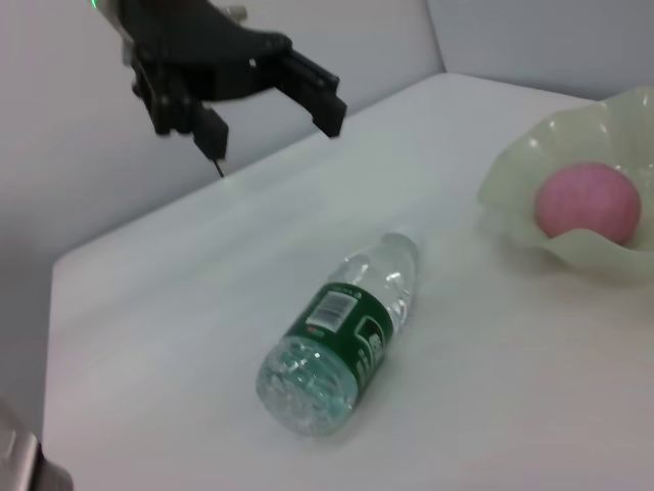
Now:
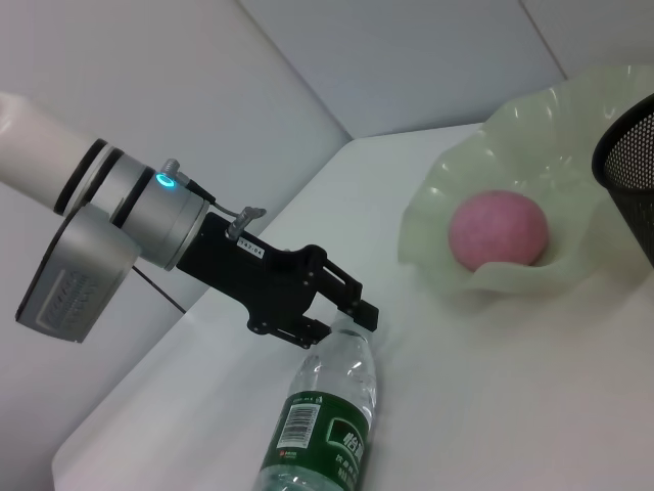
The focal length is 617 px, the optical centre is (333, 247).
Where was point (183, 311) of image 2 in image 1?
[221, 175]
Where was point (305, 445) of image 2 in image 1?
[334, 329]
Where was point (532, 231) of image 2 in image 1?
[627, 217]
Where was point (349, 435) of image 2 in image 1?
[375, 336]
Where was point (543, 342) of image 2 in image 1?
[596, 324]
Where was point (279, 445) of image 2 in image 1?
[308, 321]
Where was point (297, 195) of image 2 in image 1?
[372, 107]
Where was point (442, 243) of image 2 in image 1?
[525, 198]
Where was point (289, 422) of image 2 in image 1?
[323, 305]
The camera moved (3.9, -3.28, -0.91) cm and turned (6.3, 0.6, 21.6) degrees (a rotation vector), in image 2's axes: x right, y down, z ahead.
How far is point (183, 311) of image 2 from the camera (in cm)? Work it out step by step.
In image 1: (221, 175)
Lens distortion: small
Corrected for the turn = (221, 175) rotated by (-6.3, -0.6, -21.6) degrees = (209, 289)
Parallax in x = 209 - 183 = 26 px
Pixels from centre = 209 - 333 = -124 px
Depth = (focal length × move right - pixels from centre × move ahead) / parallax = (617 × 3.9 - (-124) × (-0.91)) / 26 = (2406.3 - 112.84) / 26 = 2293.46 / 26 = 88.2 cm
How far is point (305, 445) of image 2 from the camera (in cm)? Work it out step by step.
In image 1: (334, 329)
Lens distortion: small
Corrected for the turn = (334, 329) rotated by (-6.3, -0.6, -21.6) degrees = (371, 393)
Parallax in x = 371 - 305 = 66 px
Pixels from centre = 371 - 333 = 38 px
Depth = (focal length × move right - pixels from centre × move ahead) / parallax = (617 × 3.9 - 38 × (-0.91)) / 66 = (2406.3 - (-34.58)) / 66 = 2440.88 / 66 = 37.0 cm
